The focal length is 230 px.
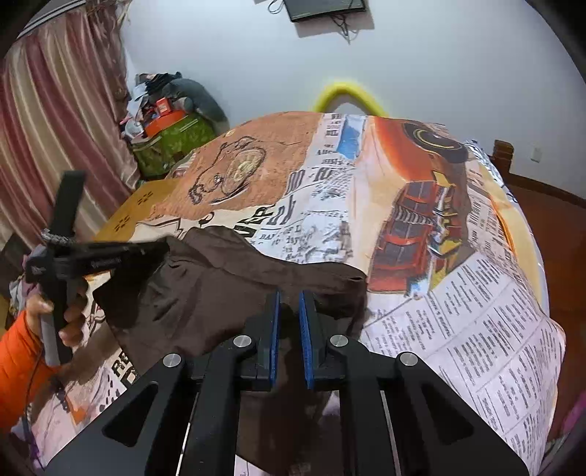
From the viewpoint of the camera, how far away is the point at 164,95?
112.0cm

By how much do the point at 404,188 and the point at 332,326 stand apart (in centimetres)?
29.7

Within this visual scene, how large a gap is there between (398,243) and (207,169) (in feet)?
1.786

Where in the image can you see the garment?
[220, 293]

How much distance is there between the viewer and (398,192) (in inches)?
11.74

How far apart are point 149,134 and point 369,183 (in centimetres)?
151.2

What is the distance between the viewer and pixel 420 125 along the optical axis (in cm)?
40.3

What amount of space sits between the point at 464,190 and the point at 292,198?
284 millimetres

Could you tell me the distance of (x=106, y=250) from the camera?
0.517ft

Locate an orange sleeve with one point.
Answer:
[18, 359]

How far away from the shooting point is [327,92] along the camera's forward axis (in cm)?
103.9

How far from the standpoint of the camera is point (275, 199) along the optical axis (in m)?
0.354

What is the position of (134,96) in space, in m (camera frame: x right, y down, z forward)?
(-1.217, -1.184, 1.223)

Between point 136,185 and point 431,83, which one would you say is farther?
point 136,185

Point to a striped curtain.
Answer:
[55, 110]

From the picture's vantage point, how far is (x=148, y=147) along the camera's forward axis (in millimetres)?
1280

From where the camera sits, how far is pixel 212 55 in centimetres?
104.8

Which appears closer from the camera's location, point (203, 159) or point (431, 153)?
point (431, 153)

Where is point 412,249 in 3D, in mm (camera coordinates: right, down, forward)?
(109, 5, 175)

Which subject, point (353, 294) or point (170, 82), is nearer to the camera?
point (353, 294)
